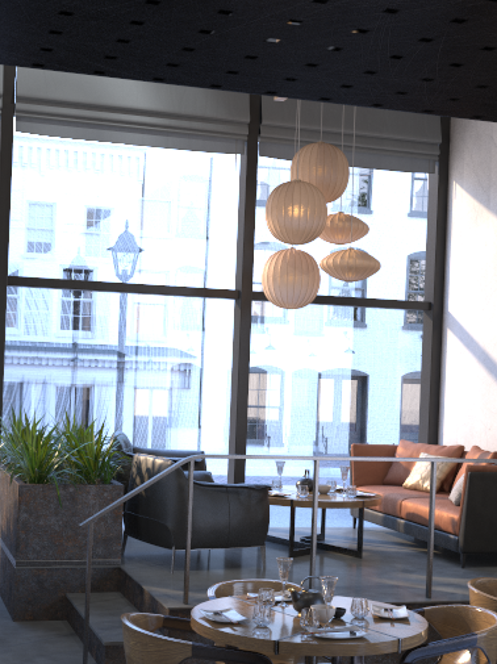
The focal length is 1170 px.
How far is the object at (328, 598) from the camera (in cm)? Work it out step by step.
Edges: (327, 575), (327, 624)
Physical size ~ 21.7 cm
Size in pixels = 624 - 575 = 49 px
Depth = focal length * physical size / size in pixels = 1170 * 21.7 / 49 = 518.1 cm
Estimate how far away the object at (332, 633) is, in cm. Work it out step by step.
Edges: (306, 634), (367, 631)
Physical size ~ 26.0 cm
Size in pixels = sqrt((367 - 306)**2 + (634 - 631)**2) = 61 px
Depth = focal length * physical size / size in pixels = 1170 * 26.0 / 61 = 498.7 cm
